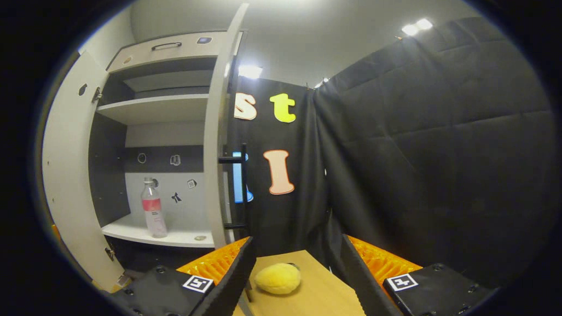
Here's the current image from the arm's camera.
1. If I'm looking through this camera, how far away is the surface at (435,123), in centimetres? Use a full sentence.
Measured from the camera, the surface at (435,123) is 49.5 cm away.
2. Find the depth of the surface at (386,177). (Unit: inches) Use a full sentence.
The depth of the surface at (386,177) is 28.6 in.
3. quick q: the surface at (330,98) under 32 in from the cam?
No.
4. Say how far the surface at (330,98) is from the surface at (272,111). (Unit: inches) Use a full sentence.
The vector from the surface at (330,98) to the surface at (272,111) has a length of 17.3 in.
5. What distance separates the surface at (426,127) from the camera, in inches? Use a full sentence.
The range from the camera to the surface at (426,127) is 21.1 in.
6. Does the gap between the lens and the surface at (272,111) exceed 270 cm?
No.
